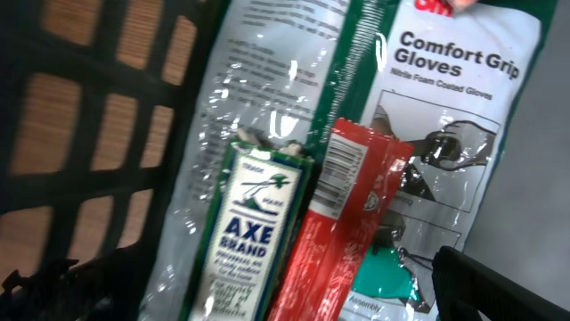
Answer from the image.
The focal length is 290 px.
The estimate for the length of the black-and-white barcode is three centimetres.
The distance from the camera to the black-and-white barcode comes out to twelve centimetres.
